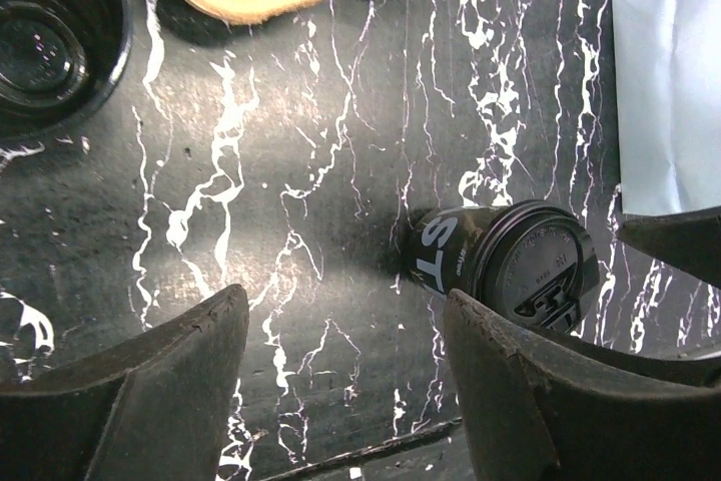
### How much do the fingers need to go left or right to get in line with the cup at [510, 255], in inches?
Close to 3.4 in to the right.

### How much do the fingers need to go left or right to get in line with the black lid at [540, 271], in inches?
Close to 4.3 in to the right.

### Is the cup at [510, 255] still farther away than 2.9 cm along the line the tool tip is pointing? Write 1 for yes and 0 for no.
1

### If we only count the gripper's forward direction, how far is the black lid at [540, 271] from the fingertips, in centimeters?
Around 6.2 cm to go.

